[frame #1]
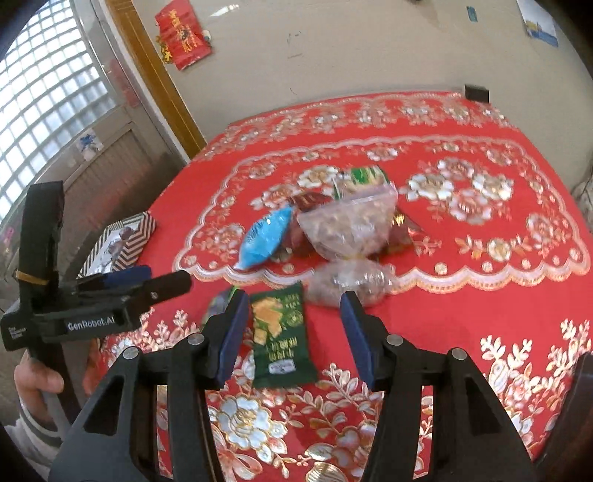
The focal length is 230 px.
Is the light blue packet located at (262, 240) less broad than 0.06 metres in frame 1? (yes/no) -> Yes
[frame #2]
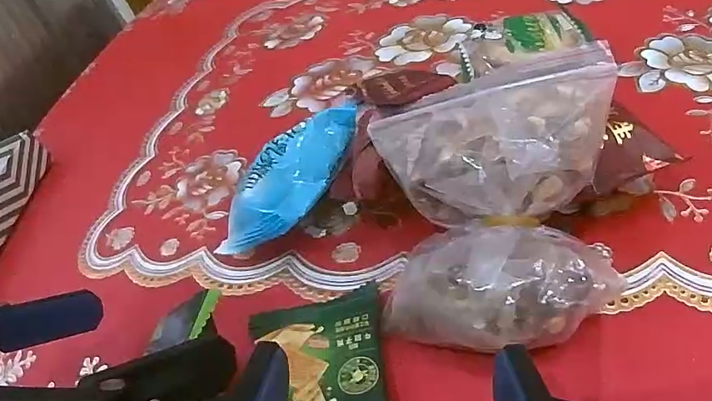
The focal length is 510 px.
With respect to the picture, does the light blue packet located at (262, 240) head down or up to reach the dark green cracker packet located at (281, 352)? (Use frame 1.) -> down
